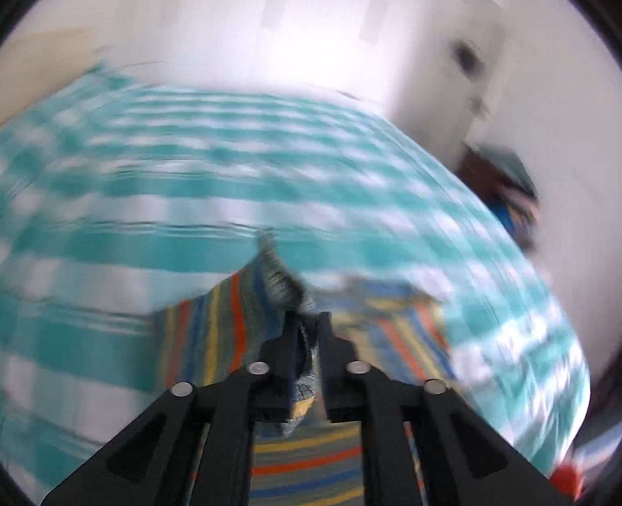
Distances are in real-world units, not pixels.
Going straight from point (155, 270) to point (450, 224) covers 66.9 cm.
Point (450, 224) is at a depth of 59.0 cm.
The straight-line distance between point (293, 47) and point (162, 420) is 215.5 cm.
